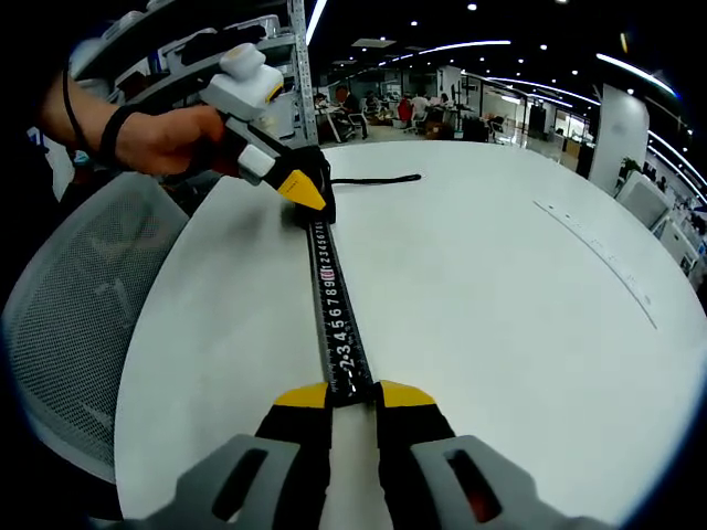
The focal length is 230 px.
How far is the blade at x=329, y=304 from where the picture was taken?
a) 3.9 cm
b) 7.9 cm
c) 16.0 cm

c) 16.0 cm

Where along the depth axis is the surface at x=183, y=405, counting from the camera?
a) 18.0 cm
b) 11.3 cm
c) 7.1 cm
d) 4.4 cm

b) 11.3 cm

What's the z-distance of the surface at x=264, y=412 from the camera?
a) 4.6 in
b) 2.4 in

a) 4.6 in

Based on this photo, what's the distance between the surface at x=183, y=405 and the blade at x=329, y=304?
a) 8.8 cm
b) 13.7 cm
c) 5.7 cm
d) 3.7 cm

b) 13.7 cm

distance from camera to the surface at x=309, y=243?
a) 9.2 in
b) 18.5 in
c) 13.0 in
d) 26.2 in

a) 9.2 in

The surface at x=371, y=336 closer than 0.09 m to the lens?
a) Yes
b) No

b) No

